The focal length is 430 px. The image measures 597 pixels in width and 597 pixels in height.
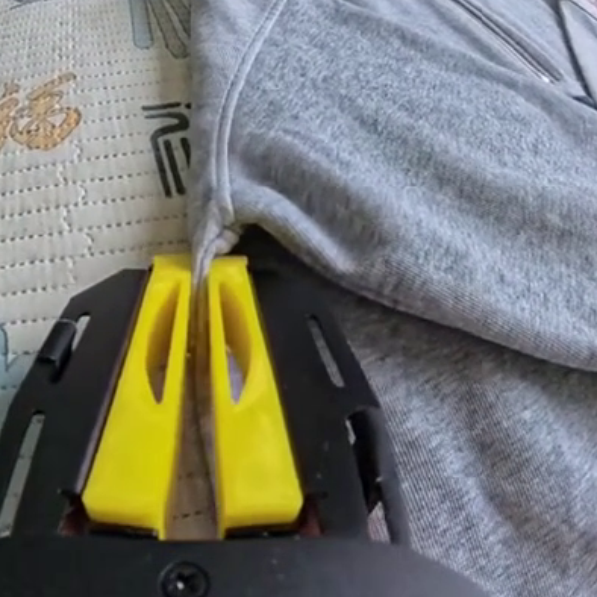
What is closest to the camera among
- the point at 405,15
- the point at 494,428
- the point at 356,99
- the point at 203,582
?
the point at 203,582

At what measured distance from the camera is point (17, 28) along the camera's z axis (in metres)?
0.27

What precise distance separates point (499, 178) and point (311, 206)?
12.8 cm

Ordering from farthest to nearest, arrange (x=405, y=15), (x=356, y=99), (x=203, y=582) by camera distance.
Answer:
(x=405, y=15)
(x=356, y=99)
(x=203, y=582)

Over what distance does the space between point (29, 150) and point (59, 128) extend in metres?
0.03

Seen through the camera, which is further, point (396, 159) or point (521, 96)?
point (521, 96)

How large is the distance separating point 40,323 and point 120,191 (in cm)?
8.6

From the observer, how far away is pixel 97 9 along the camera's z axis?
297 mm

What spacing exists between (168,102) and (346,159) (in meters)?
0.13

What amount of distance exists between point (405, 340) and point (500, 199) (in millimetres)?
108

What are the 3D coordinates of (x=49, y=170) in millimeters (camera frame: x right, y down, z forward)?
(-142, -73, 208)

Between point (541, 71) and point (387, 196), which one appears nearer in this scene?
point (387, 196)

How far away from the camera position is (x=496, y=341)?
0.648 feet

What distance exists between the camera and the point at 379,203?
207 mm

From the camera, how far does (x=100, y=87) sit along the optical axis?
0.24 m

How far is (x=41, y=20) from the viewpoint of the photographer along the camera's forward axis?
279 millimetres

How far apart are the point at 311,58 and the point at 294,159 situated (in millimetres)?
105

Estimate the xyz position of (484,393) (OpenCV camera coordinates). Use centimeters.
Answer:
(8.7, 4.4, 19.3)

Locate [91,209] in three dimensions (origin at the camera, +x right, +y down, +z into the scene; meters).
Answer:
(-0.109, -0.047, 0.205)

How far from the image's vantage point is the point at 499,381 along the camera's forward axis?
0.640ft

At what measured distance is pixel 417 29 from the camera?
0.31 meters

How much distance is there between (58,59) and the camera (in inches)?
9.96

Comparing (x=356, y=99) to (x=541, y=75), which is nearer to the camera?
(x=356, y=99)
